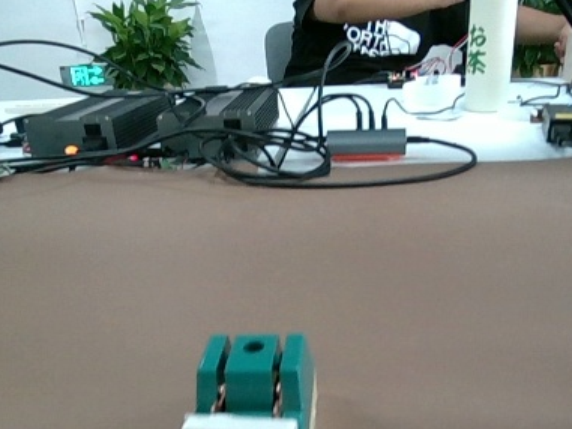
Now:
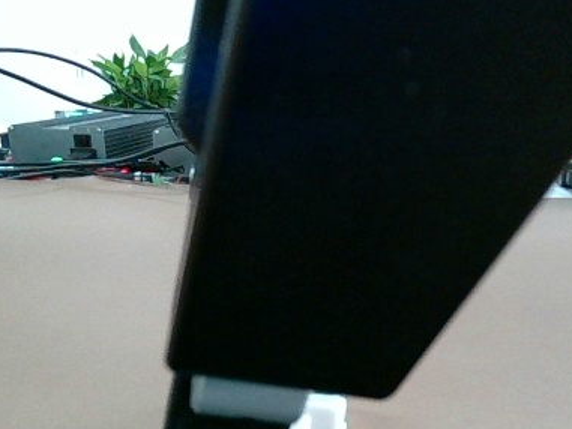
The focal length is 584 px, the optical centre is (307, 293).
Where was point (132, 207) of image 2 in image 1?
[144, 199]
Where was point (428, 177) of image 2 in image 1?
moved
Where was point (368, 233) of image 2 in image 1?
moved
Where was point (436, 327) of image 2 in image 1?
moved
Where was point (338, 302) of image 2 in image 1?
moved
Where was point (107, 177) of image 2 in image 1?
[119, 166]
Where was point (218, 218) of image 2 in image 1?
moved
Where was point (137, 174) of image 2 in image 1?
[146, 160]
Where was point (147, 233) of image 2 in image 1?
[159, 227]
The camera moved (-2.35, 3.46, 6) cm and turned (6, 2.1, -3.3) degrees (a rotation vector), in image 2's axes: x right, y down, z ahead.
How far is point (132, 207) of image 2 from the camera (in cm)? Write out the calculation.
In image 1: (144, 199)
Lens distortion: small
With the camera's turn undone = (144, 199) rotated by (-6, -2.1, 3.3) degrees = (127, 250)
Shift in y = 250 - 207 = 43 px
Pixels from centre = 250 - 293 = -43 px
Depth = (focal length · move down - pixels from centre · move ahead) / shift = (584 · 3.46 - (-43) · 6) / 43 = (2020.64 - (-258)) / 43 = 2278.64 / 43 = 53.0 cm
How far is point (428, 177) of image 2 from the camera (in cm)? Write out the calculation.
In image 1: it moved, so can't triangulate
Depth by eye ≈ 6.7 cm
